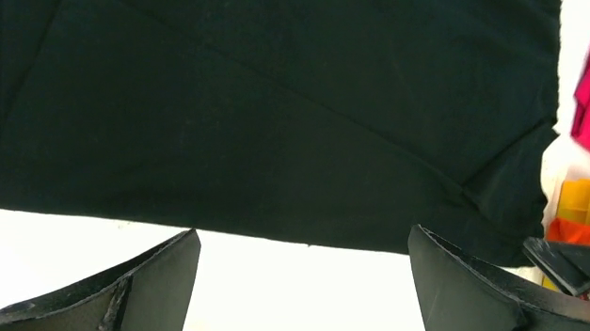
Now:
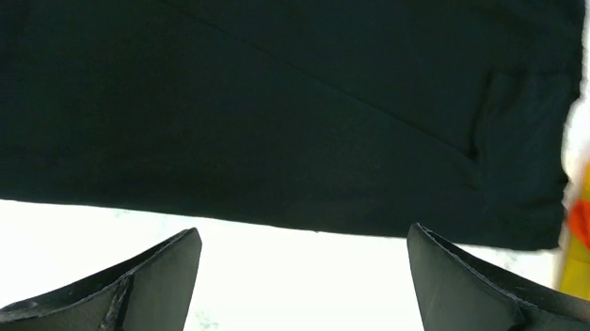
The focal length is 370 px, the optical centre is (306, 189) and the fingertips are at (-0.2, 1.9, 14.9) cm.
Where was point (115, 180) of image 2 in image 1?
[120, 192]
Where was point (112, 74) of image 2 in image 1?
[120, 92]
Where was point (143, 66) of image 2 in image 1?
[149, 85]
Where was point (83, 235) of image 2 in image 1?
[86, 245]
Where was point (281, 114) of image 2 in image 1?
[278, 132]
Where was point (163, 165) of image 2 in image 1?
[165, 178]
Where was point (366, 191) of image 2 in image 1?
[357, 207]
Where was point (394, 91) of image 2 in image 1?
[382, 113]
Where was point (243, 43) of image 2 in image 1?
[243, 66]
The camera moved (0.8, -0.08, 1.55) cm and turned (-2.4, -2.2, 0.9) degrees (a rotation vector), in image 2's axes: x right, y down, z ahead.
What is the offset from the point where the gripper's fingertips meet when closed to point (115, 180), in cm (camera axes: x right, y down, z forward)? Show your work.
Same point in image 1: (120, 192)
Lens distortion: small
Without the rotation = (120, 192) rotated by (2.4, 2.2, -0.9) degrees = (137, 179)
Disparity in x = 137 - 115 = 22 px
Pixels from centre = 137 - 306 = -169 px
Depth = (focal length * move right - pixels from centre * move ahead) / disparity = (370 * 0.8 - (-169) * 1.55) / 22 = (296 - (-261.95)) / 22 = 557.95 / 22 = 25.4 cm
Right of the camera = (x - centre x) * depth / focal length = (115 - 306) * 25.4 / 370 = -13.1 cm
Down from the camera = (y - centre y) * depth / focal length = (180 - 189) * 25.4 / 370 = -0.6 cm
Offset = (right, down, depth) - fingertips = (-13.1, -0.6, 25.4) - (-0.2, 1.9, 14.9) = (-12.9, -2.5, 10.5) cm
If I closed now, would that point be between the fingertips? no
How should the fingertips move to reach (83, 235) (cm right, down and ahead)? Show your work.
Same point in image 1: (86, 245)
Lens distortion: small
Without the rotation = (86, 245) rotated by (2.4, 2.2, -0.9) degrees = (107, 231)
Disparity in x = 107 - 83 = 24 px
Pixels from centre = 107 - 306 = -199 px
Depth = (focal length * move right - pixels from centre * move ahead) / disparity = (370 * 0.8 - (-199) * 1.55) / 24 = (296 - (-308.45)) / 24 = 604.45 / 24 = 25.2 cm
Right of the camera ≈ -15.4 cm
Down from the camera ≈ 3.2 cm
Offset = (right, down, depth) - fingertips = (-15.4, 3.2, 25.2) - (-0.2, 1.9, 14.9) = (-15.2, 1.3, 10.3) cm
If I closed now, would that point be between the fingertips? no
